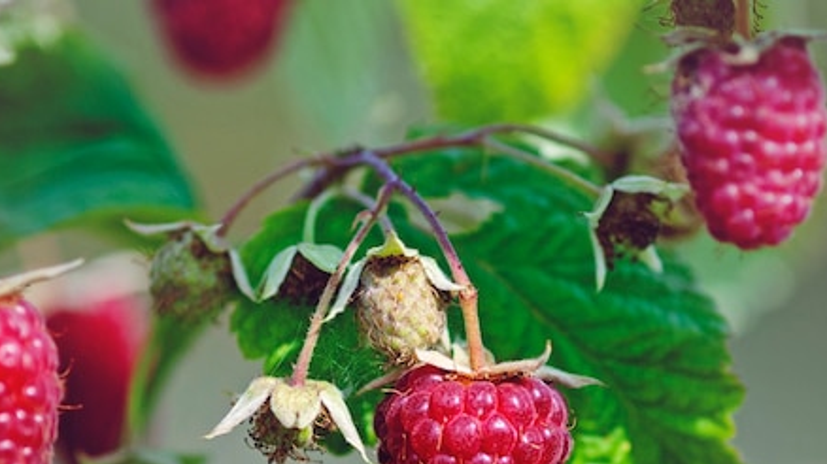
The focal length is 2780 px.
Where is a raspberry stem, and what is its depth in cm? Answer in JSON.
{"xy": [421, 146], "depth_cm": 27.5}
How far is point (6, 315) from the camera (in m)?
0.249
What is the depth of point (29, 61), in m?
0.359
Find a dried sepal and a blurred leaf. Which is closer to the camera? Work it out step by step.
Dried sepal: pixel (506, 368), depth ≈ 26.2 cm
Blurred leaf: pixel (68, 148), depth ≈ 35.5 cm
Depths: 26.2 < 35.5
Closer to the camera: dried sepal
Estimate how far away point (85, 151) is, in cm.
35.4
